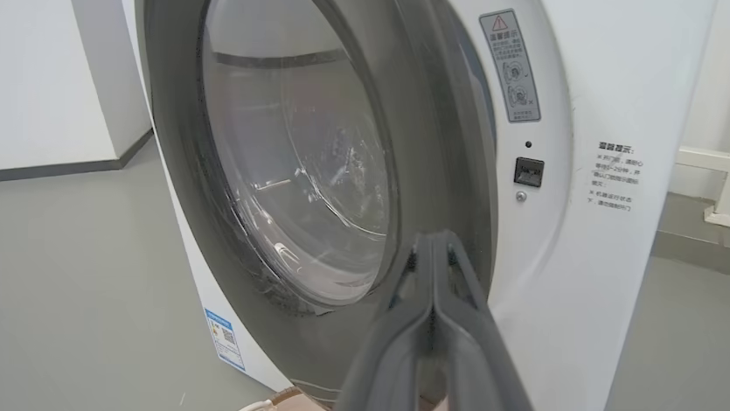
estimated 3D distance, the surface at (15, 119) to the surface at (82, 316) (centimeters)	73.8
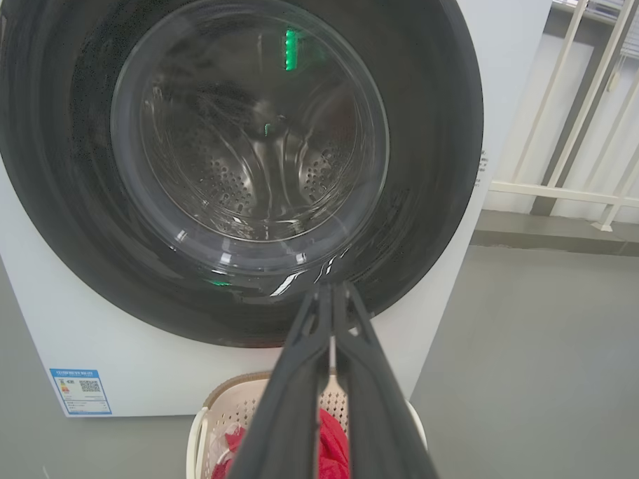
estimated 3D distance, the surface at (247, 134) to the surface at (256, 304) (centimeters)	20.8
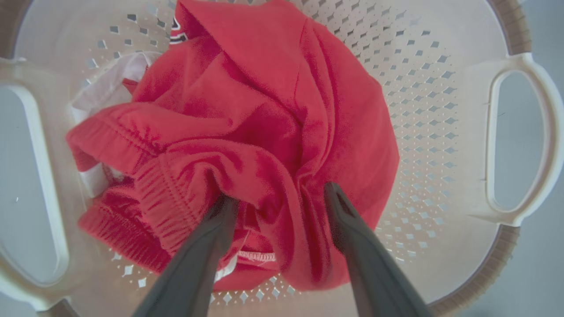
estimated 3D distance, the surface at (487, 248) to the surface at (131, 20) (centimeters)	26.6
